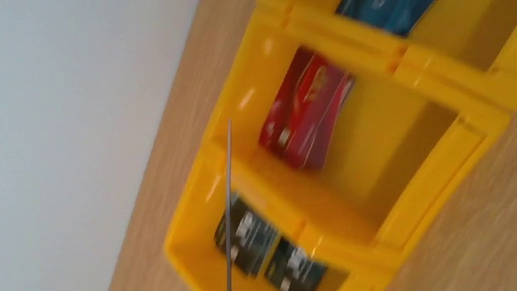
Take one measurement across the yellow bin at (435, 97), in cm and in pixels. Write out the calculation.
True size ≈ 18.0 cm
Opposite edges: (240, 47), (448, 196)
Size in the image = √((448 − 240)² + (196 − 47)²) = 256 px
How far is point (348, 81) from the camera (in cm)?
28.9
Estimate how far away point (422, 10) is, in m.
0.253
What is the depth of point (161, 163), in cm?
49.8
